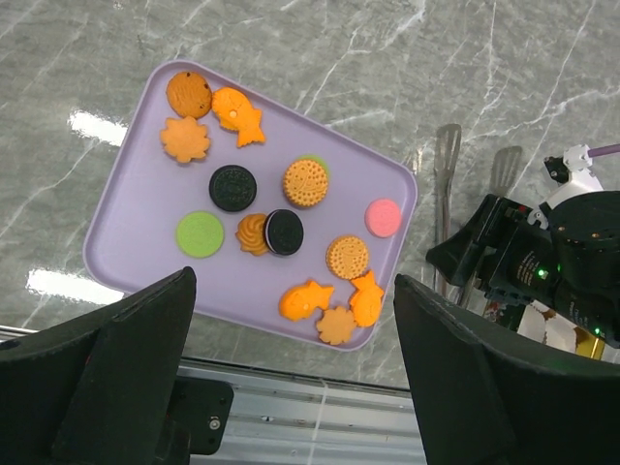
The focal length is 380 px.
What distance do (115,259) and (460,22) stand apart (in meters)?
0.486

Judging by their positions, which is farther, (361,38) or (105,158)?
(361,38)

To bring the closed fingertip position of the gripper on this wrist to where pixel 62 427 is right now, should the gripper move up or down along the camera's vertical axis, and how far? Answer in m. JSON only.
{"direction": "down", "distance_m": 0.019}

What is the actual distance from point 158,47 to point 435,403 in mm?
375

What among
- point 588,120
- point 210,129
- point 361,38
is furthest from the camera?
point 588,120

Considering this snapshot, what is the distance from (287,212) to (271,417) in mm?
220

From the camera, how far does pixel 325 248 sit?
415mm

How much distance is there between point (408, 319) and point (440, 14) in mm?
468

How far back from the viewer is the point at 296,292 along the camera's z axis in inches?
15.42

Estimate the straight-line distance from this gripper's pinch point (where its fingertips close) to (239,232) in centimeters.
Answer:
23.6

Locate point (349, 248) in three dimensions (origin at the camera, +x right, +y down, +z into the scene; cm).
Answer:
(4.4, 1.5, 41.5)

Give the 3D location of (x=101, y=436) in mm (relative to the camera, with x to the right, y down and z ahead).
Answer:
(-46, 45, 84)

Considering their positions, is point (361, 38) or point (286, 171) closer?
point (286, 171)

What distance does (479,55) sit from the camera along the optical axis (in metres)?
0.487

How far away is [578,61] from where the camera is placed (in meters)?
0.555

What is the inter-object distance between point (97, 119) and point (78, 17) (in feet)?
0.287

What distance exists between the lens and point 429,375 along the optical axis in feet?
0.345

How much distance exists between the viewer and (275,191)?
393 millimetres

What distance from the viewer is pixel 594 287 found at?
0.276 m

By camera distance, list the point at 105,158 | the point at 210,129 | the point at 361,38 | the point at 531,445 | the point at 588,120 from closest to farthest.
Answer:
the point at 531,445 → the point at 105,158 → the point at 210,129 → the point at 361,38 → the point at 588,120

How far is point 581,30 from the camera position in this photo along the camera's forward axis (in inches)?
21.79

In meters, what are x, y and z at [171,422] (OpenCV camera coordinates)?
(-0.097, 0.134, 0.267)

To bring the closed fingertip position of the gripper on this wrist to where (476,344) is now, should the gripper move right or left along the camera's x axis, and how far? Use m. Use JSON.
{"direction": "right", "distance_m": 0.041}

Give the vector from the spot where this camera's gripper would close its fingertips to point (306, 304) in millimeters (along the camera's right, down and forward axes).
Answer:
(4, 55, 246)

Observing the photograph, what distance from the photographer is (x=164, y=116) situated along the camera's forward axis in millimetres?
351

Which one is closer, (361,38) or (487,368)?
(487,368)

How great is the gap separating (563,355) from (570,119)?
2.025ft
